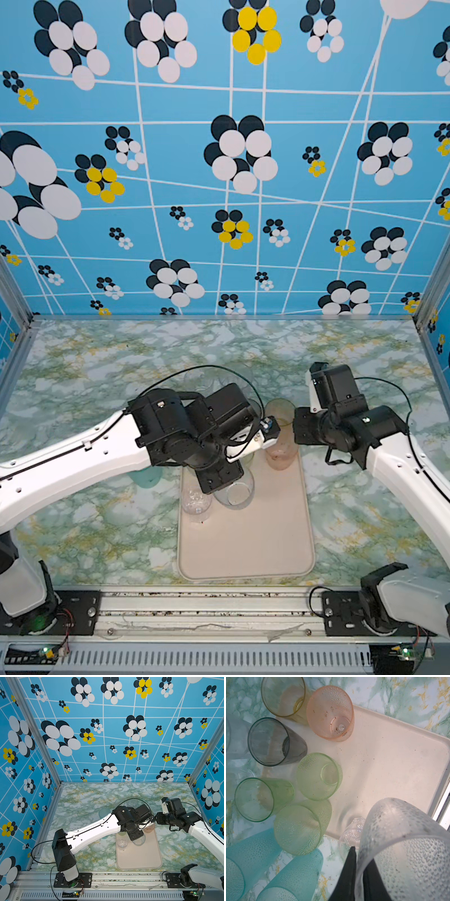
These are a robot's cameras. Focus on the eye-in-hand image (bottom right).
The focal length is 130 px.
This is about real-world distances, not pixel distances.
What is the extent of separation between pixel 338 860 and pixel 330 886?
68 millimetres

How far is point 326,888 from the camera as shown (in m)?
0.334

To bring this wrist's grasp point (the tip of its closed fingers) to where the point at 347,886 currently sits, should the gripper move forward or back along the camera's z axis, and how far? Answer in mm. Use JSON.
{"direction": "back", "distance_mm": 33}

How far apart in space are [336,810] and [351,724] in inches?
6.95

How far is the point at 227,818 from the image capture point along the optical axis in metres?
0.374

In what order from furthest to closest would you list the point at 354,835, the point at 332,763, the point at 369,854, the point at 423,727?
the point at 354,835, the point at 423,727, the point at 332,763, the point at 369,854

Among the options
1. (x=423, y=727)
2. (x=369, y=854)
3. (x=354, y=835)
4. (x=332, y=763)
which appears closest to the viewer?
(x=369, y=854)

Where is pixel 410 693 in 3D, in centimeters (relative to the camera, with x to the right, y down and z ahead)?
(14.5, -17.9, 22.2)

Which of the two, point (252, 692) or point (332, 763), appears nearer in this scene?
point (332, 763)

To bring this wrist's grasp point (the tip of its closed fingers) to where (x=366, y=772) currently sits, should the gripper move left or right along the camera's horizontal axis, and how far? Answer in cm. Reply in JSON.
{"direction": "right", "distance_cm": 4.8}

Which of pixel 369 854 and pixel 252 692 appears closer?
pixel 369 854

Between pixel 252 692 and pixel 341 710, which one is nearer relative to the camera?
pixel 341 710

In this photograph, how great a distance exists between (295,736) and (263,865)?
0.740 ft

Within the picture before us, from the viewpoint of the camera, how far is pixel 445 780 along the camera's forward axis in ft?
0.731

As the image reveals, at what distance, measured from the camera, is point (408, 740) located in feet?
0.764

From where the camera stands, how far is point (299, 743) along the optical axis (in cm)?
24.6

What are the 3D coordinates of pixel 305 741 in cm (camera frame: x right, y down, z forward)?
(-6.9, -10.1, 29.0)

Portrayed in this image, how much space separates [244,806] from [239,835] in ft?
0.514

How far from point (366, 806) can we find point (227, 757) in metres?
0.270

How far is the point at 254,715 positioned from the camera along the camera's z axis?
1.032 feet

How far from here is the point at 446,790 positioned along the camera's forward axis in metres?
0.230

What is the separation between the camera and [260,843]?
0.910 feet

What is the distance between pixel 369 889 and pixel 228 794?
1.020ft

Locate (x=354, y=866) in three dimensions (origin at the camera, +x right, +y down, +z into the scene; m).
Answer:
(0.010, 0.042, 0.075)

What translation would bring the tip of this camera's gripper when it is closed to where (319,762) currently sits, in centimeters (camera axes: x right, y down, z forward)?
(-4.3, -8.6, 11.1)

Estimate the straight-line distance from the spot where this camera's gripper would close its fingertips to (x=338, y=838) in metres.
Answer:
0.216

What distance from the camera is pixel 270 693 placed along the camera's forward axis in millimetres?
221
